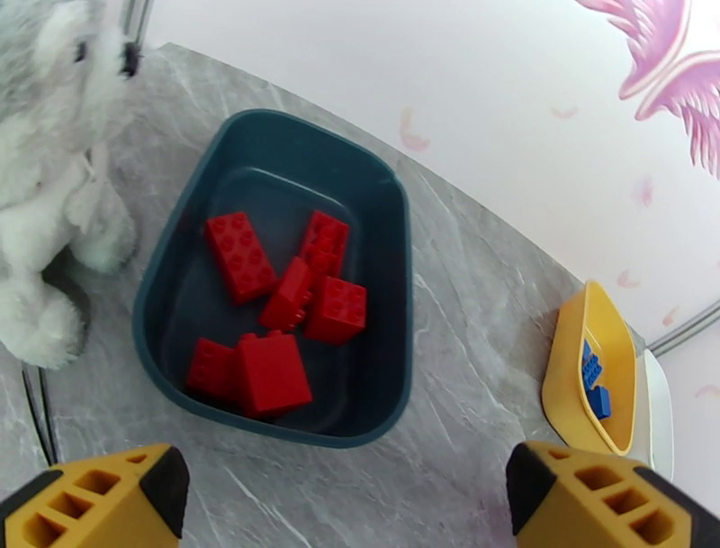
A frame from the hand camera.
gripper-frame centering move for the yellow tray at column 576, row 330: Right by 10.6 inches, down by 5.6 inches.
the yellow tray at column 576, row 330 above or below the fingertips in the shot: Above.
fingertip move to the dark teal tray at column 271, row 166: Left by 2.8 inches, up by 1.1 inches, forward by 11.0 inches.
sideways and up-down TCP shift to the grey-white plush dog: Left by 3.7 inches, up by 4.3 inches.
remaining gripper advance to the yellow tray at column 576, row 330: 10.1 inches.
